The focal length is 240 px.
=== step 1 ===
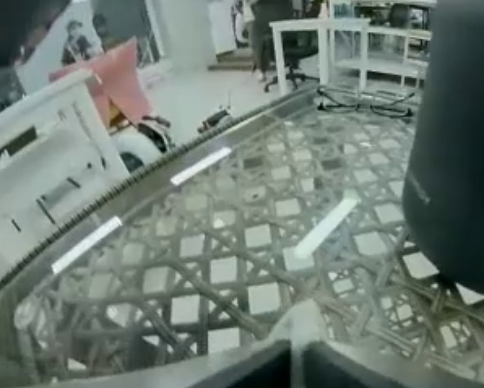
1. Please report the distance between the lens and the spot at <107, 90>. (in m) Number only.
1.55
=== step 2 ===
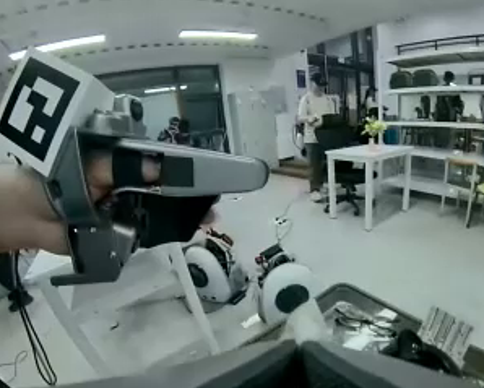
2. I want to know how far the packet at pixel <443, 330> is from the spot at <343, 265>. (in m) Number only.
1.50
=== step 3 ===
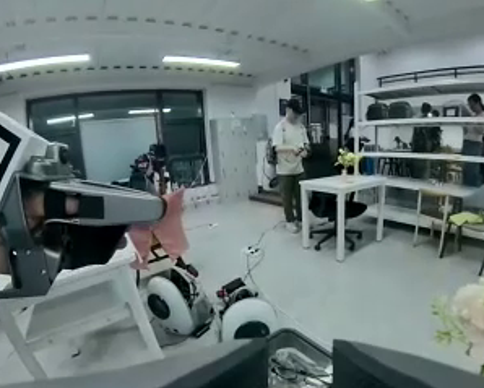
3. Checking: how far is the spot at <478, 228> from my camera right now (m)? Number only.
1.46
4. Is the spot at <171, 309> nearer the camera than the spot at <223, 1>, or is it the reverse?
spot at <171, 309>
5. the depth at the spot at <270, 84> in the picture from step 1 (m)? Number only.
2.98
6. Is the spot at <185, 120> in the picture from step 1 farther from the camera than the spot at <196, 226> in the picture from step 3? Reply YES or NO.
NO
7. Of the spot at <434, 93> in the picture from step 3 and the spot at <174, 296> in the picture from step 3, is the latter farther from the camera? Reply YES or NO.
NO
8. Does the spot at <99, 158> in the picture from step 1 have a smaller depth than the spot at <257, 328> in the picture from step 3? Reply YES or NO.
YES
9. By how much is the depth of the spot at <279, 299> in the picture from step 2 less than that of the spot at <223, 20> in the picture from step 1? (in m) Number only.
3.55
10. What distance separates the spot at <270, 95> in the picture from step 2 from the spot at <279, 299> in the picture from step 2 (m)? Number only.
5.02
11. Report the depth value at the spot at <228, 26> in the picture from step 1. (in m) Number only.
4.77
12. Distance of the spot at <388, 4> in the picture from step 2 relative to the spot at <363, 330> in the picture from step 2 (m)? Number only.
4.18
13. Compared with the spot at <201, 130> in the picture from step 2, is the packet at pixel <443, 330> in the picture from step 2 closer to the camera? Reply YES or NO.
YES
